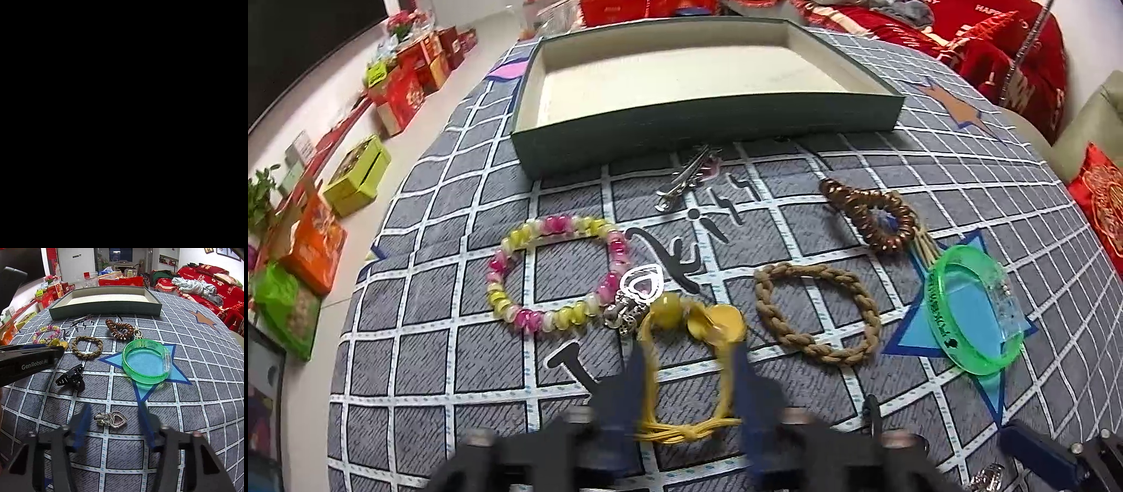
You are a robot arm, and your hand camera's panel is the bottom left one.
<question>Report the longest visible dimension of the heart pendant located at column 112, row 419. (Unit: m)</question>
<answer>Roughly 0.033 m.</answer>
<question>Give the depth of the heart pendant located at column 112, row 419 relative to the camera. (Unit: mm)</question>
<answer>Its depth is about 116 mm.</answer>
